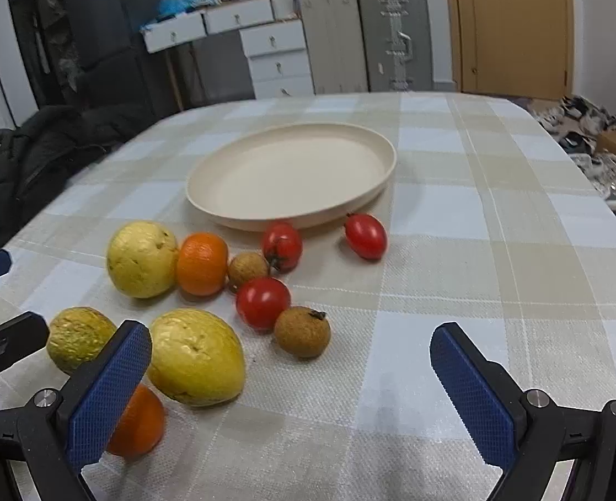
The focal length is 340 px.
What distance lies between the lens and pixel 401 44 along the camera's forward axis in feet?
4.977

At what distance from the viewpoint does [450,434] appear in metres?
0.130

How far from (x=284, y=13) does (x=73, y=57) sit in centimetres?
168.6

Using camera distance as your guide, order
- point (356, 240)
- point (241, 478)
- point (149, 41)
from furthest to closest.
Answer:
point (149, 41) > point (356, 240) > point (241, 478)

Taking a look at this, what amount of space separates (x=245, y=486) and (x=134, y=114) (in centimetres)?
112.2

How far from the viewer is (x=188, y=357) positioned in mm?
136

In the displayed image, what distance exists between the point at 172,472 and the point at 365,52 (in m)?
1.915

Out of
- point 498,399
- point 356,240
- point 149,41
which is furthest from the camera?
point 149,41

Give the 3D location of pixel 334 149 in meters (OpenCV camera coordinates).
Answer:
(0.030, -0.110, 0.361)

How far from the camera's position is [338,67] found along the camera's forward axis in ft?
5.445

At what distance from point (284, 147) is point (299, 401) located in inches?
11.79

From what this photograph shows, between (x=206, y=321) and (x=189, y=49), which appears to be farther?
(x=189, y=49)

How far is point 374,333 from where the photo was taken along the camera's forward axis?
184 mm

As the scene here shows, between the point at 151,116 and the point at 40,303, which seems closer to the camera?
the point at 40,303

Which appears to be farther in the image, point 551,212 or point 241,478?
point 551,212

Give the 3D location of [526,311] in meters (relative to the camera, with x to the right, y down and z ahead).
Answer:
(0.134, 0.039, 0.173)

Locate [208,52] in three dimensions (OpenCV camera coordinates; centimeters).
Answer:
(-68.3, -137.0, 198.8)

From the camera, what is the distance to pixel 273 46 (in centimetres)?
162.7

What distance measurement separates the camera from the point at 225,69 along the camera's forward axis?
2.074 m

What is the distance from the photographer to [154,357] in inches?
5.31

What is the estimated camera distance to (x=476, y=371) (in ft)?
0.259

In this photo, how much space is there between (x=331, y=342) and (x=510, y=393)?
0.399 feet

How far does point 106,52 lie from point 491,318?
2.478 m
